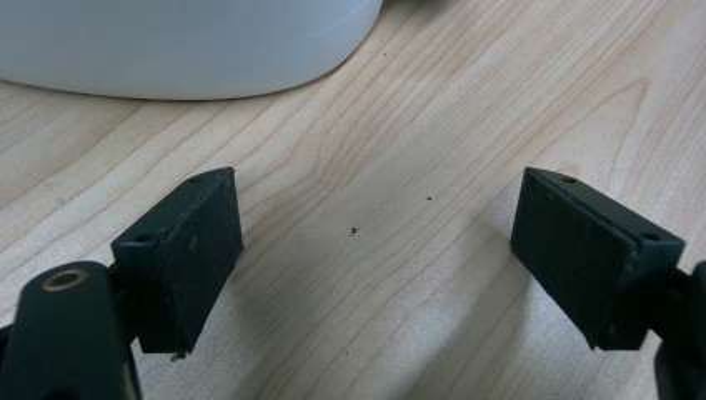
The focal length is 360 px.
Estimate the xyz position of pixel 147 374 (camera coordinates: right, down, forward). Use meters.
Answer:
(-0.051, 0.043, 0.088)

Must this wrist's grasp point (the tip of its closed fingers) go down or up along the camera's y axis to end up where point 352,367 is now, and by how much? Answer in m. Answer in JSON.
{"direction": "down", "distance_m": 0.040}

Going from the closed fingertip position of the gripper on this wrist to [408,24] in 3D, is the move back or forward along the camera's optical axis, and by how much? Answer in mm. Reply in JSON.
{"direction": "forward", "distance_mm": 28}

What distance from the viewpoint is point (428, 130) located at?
0.394ft

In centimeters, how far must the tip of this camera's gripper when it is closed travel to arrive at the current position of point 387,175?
1.0

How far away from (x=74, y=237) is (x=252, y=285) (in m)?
0.055

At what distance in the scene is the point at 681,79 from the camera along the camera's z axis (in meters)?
0.131

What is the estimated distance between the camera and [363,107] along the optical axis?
124 mm

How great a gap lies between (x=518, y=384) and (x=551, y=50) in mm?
117

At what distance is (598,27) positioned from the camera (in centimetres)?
14.1

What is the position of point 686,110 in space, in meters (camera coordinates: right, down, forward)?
(0.117, -0.031, 0.125)

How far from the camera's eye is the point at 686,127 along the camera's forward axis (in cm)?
12.2

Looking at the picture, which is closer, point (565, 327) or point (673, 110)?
point (565, 327)

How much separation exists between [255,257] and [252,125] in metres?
0.045

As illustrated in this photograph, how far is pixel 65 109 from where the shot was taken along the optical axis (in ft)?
0.397

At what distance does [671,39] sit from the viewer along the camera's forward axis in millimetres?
139

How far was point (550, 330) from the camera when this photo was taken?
0.095 m

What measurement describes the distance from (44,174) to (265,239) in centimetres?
7.4

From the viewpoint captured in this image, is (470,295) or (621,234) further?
(470,295)

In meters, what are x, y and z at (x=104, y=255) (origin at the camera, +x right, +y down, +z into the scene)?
(-0.070, 0.016, 0.101)

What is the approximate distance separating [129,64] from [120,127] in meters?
0.021

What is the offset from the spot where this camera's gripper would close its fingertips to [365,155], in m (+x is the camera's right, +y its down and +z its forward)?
(-0.006, -0.016, 0.004)

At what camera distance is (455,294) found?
0.322ft

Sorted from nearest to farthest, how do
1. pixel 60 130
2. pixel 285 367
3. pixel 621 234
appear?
pixel 621 234
pixel 285 367
pixel 60 130

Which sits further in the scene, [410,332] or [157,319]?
[410,332]

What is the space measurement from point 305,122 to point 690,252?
12.2 centimetres

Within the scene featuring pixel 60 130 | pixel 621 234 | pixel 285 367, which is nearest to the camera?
pixel 621 234
